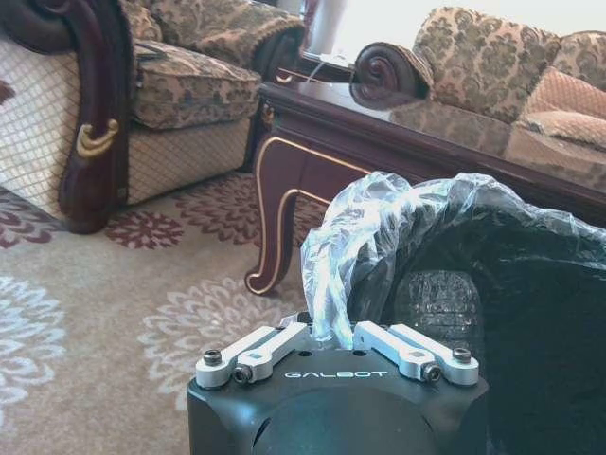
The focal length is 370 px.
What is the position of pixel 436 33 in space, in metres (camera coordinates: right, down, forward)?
(0.760, -1.155, 2.143)

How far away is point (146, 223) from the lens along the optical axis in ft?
3.72

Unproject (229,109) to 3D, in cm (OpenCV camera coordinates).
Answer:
(-25.1, -41.3, 124.2)

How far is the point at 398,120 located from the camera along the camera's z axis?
0.70 meters

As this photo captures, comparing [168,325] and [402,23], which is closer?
[168,325]

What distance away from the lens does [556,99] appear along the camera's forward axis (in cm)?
190.6

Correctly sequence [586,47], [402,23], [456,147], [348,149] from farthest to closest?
[402,23], [586,47], [348,149], [456,147]

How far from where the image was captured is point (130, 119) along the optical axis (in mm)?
982

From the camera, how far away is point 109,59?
84.5 cm

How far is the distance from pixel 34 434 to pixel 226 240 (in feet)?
2.25

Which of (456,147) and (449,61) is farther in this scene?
(449,61)

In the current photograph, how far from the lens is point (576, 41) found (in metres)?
1.95

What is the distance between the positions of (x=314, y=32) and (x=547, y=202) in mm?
2540

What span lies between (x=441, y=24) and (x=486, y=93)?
477 millimetres

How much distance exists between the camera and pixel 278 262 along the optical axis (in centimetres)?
90.3

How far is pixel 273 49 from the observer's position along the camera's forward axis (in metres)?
1.43

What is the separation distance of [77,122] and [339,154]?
2.033ft
